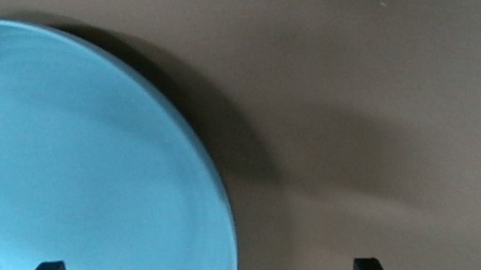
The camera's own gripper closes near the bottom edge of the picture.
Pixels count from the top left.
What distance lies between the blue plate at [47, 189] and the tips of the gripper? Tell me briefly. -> Roughly 13.5 cm.
